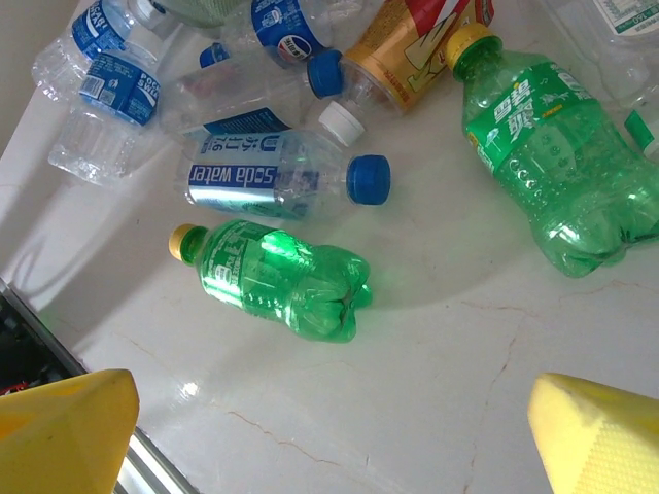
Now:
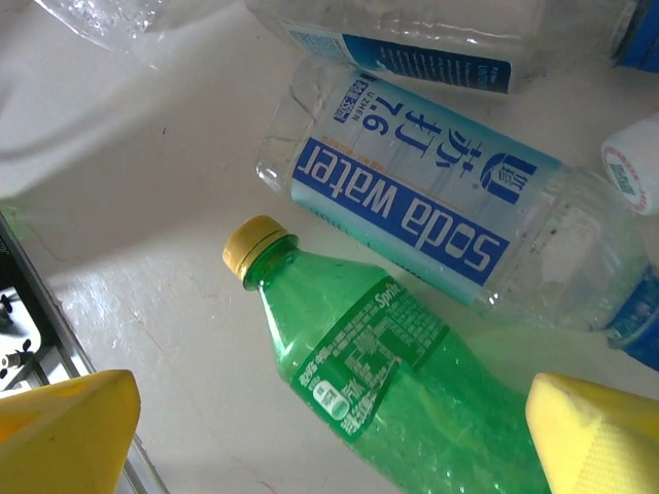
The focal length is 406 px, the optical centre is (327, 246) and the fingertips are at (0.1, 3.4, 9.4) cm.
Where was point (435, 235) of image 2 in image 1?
[249, 178]
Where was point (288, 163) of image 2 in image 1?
[186, 180]
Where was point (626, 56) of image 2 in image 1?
[316, 91]
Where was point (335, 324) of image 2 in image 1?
[218, 238]
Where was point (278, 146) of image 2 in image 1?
[181, 177]
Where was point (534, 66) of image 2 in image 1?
[281, 106]
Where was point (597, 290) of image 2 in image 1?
[328, 173]
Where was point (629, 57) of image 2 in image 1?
[317, 91]
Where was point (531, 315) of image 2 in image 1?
[300, 193]
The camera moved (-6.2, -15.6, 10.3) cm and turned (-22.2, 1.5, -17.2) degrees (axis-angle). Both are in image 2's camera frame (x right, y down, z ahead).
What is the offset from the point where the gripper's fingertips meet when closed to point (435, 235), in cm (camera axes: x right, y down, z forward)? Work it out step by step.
In image 1: (249, 178)
Lens distortion: small
Corrected for the turn = (249, 178) rotated by (22.2, -1.5, 17.2) degrees = (278, -31)
Shift in y = -31 - 235 = -266 px
Pixels from centre = -31 - 246 = -277 px
Depth = (focal length * move down - pixels from centre * move ahead) / shift = (406 * (-15.6) - (-277) * 10.3) / (-266) = (-6333.6 - (-2853.1)) / (-266) = -3480.5 / (-266) = 13.1 cm
Right of the camera = (x - centre x) * depth / focal length = (435 - 327) * 13.1 / 406 = 3.5 cm
Down from the camera = (y - centre y) * depth / focal length = (235 - 246) * 13.1 / 406 = -0.4 cm
Offset = (right, down, depth) - fingertips = (3.5, -0.4, 13.1) - (0.1, 3.4, 9.4) = (3.4, -3.8, 3.7) cm
Is that point where the fingertips would close? no
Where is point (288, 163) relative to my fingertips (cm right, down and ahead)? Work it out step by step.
In image 1: (186, 180)
Lens distortion: small
Corrected for the turn = (186, 180) rotated by (22.2, -1.5, 17.2) degrees = (205, -53)
Shift in y = -53 - 163 = -216 px
Pixels from centre = -53 - 246 = -299 px
Depth = (focal length * move down - pixels from centre * move ahead) / shift = (406 * (-15.6) - (-299) * 10.3) / (-216) = (-6333.6 - (-3079.7)) / (-216) = -3253.9 / (-216) = 15.1 cm
Right of the camera = (x - centre x) * depth / focal length = (288 - 327) * 15.1 / 406 = -1.5 cm
Down from the camera = (y - centre y) * depth / focal length = (163 - 246) * 15.1 / 406 = -3.1 cm
Offset = (right, down, depth) - fingertips = (-1.5, -3.1, 15.1) - (0.1, 3.4, 9.4) = (-1.6, -6.5, 5.7) cm
Is that point where the fingertips would close? no
